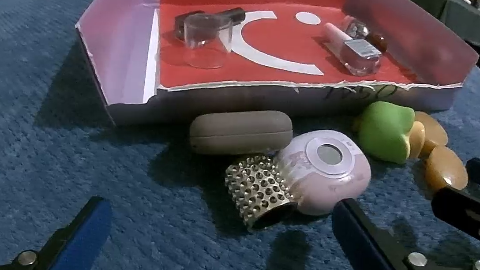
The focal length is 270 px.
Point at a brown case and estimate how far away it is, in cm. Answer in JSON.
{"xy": [239, 132], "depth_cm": 12.2}
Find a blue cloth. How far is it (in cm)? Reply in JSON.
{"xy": [3, 115], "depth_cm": 16.0}
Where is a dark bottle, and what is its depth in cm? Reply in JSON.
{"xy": [223, 16], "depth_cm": 25.3}
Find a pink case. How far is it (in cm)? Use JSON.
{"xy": [324, 170], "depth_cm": 12.3}
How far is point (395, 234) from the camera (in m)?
0.12
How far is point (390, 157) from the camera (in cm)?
14.6
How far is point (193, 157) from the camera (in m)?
0.15
